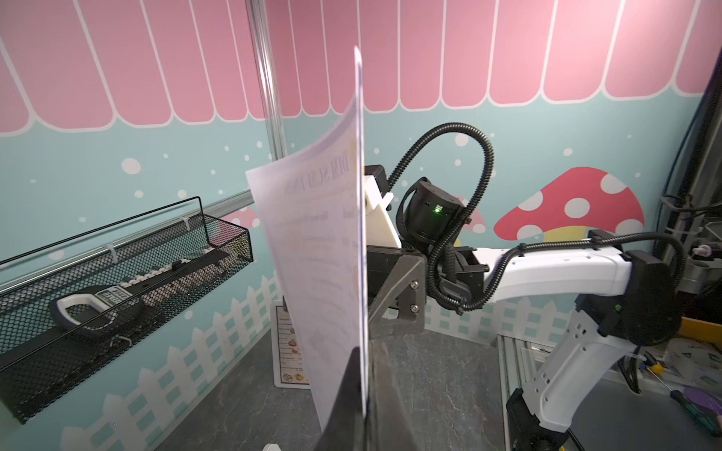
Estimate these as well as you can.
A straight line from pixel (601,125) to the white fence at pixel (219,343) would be 1072 millimeters long.
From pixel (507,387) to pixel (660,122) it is 628 millimeters.
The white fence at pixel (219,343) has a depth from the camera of 730 millimeters.
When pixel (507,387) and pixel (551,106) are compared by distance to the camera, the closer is pixel (551,106).
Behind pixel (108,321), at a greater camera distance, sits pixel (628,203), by 165 millimeters.
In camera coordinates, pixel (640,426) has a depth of 536 millimeters.
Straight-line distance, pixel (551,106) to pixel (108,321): 893 millimeters.
